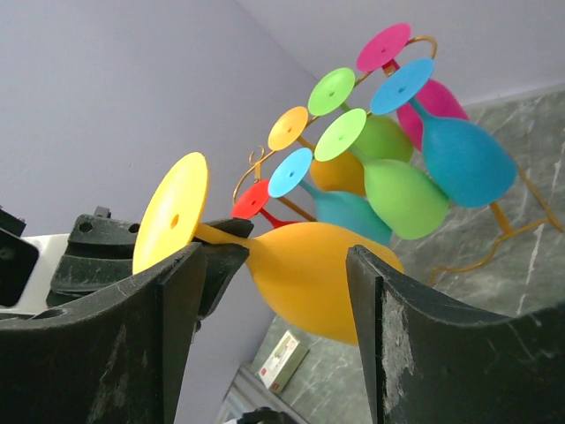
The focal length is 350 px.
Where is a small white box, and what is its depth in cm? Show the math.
Location: (283, 361)
Edge pixels: (266, 386), (298, 340)
Apparent span = sqrt((298 - 266)^2 + (386 - 340)^2) = 56 px
True span: about 11.3 cm
Distance = focal length * true span / apparent span = 350 * 11.3 / 56 = 70.6 cm
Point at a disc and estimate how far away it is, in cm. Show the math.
Location: (289, 127)
Edge pixels: (269, 147), (306, 110)
Apparent span = sqrt((306 - 269)^2 + (147 - 110)^2) = 52 px
True span: about 7.5 cm
Distance = focal length * true span / apparent span = 350 * 7.5 / 52 = 50.5 cm
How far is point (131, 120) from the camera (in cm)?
68.5
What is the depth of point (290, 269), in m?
0.21
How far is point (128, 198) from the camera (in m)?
0.69
